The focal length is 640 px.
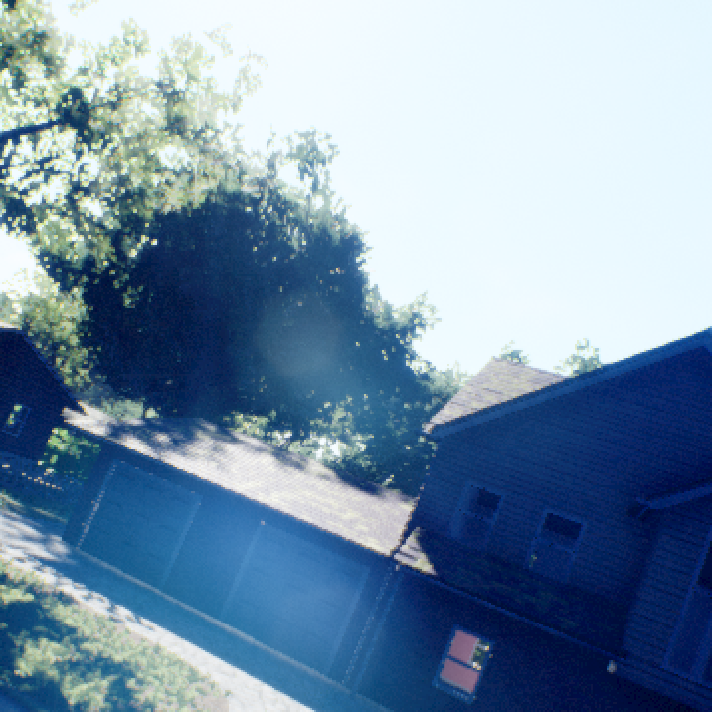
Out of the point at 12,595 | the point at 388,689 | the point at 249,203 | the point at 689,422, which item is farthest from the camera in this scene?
the point at 249,203

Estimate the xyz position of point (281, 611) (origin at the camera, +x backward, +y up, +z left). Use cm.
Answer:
(-1625, -695, 204)

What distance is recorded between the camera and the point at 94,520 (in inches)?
739

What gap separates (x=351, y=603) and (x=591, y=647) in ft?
19.3

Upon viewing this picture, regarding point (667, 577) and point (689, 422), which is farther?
point (689, 422)

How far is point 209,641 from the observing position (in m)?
13.7

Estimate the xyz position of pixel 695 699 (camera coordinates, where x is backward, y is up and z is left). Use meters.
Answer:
(-12.41, -6.98, -6.86)

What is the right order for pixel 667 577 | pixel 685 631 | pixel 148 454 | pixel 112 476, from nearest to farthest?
pixel 667 577 < pixel 148 454 < pixel 112 476 < pixel 685 631

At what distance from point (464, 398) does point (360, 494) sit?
4433mm

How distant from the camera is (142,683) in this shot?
9099 millimetres

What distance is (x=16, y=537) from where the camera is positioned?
1616 centimetres

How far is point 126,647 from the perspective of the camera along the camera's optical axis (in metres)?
10.5

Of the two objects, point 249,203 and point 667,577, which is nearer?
point 667,577

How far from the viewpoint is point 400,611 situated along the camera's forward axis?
15483 mm

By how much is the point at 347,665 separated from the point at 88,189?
655 inches

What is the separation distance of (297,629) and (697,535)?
972 cm

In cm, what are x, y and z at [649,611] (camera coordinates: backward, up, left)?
(-1326, -548, -620)

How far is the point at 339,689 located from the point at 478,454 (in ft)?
22.7

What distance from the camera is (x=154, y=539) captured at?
18006 mm

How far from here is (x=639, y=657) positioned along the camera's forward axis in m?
12.9

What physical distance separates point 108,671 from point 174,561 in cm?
882

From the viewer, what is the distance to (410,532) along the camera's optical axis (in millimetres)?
16240

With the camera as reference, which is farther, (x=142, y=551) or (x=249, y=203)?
(x=249, y=203)
